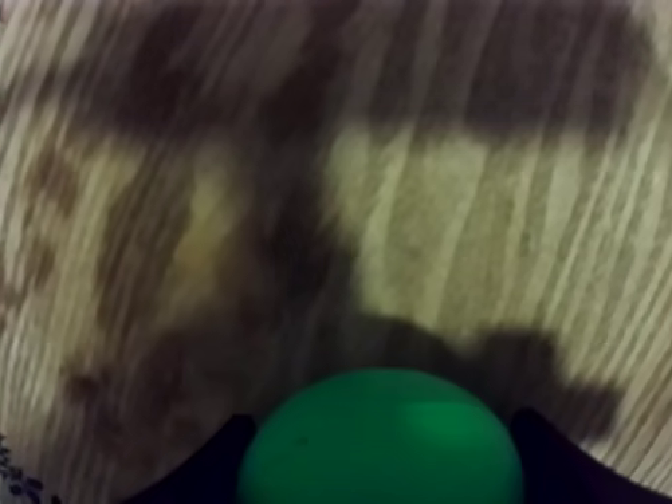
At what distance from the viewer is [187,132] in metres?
0.130

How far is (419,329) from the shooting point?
13.5 cm

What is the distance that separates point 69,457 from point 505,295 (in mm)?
156

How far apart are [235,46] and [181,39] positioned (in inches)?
0.60

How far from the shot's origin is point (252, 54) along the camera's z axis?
0.124 m

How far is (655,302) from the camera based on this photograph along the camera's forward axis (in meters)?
0.126

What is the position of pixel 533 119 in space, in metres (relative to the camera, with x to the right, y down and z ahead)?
(0.049, -0.033, 0.120)

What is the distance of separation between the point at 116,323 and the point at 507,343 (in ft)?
0.371

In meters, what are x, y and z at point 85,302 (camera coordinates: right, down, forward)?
(-0.076, 0.015, 0.144)

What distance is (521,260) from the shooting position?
128 millimetres

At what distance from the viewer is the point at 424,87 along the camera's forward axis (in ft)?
0.398

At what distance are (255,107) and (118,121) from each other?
0.039 m

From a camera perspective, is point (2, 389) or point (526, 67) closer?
point (526, 67)

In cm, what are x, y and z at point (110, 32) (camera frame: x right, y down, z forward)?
(-6.3, -6.0, 12.4)

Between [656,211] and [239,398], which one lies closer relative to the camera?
[656,211]

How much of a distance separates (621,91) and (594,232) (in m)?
0.038

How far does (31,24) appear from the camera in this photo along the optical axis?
0.124 metres

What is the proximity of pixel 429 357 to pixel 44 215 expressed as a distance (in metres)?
0.119

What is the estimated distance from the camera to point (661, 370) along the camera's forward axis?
0.423 ft

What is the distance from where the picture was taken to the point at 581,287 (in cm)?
12.8
